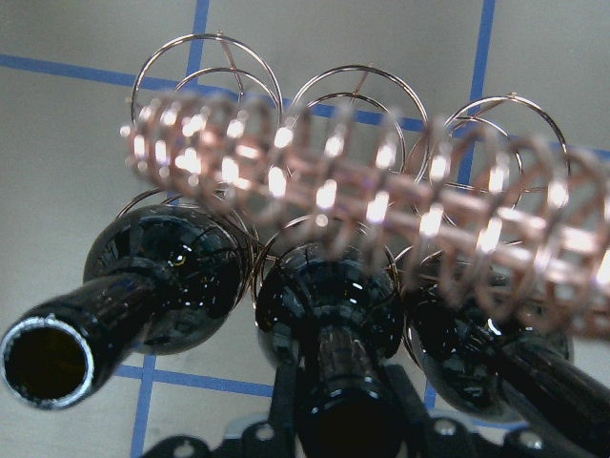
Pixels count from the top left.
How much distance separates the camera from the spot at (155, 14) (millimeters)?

Close to 359 mm.

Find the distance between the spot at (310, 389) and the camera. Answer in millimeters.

It's 127 mm away.

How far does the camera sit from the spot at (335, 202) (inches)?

6.7 in or so.

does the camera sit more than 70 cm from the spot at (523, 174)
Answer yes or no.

no

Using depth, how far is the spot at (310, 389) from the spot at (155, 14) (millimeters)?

The distance is about 344 mm.

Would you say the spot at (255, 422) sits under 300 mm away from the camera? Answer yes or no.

yes

